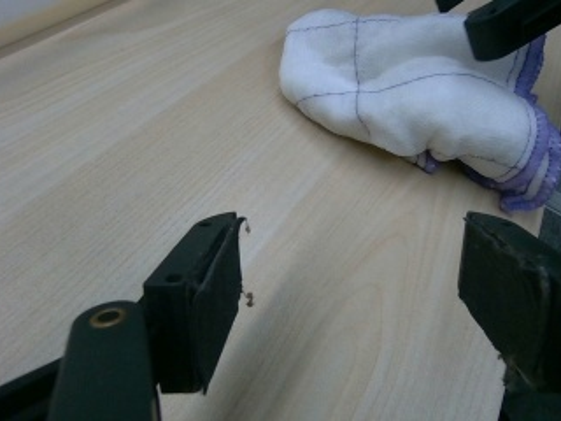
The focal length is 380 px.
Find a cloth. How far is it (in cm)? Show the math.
Position in the image: (405, 90)
Endpoints: (281, 62), (558, 131)
Size in the image = √((558 − 281)² + (131 − 62)²) = 285 px
Real size ≈ 14.3 cm
Depth = focal length × real size / size in the image = 380 × 14.3 / 285 = 19.1 cm
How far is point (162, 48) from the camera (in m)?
0.209
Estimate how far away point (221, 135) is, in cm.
18.4
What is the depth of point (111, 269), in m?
0.136
